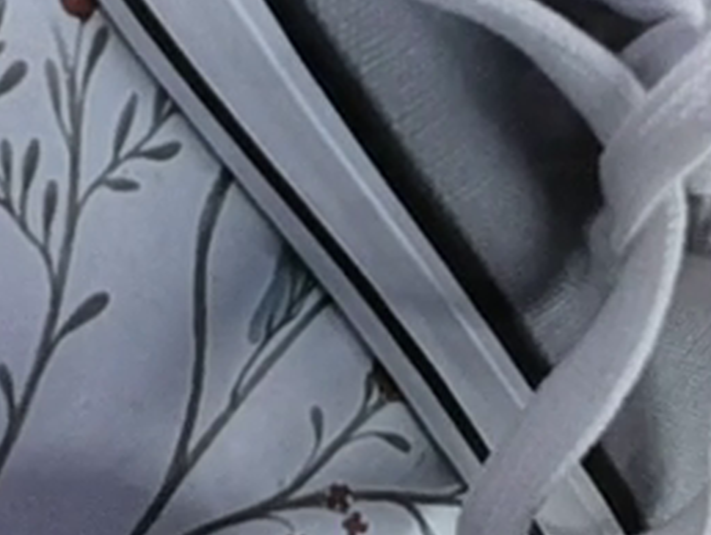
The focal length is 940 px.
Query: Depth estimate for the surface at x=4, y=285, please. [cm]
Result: approx. 9.7 cm
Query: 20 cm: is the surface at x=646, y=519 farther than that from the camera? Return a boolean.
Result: false
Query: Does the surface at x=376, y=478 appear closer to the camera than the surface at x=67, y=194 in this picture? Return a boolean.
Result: false
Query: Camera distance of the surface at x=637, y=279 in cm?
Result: approx. 9.3 cm
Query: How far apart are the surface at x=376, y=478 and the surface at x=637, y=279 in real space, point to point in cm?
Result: approx. 5.3 cm
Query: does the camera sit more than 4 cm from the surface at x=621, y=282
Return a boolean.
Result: true
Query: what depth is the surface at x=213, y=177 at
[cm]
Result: approx. 11.5 cm
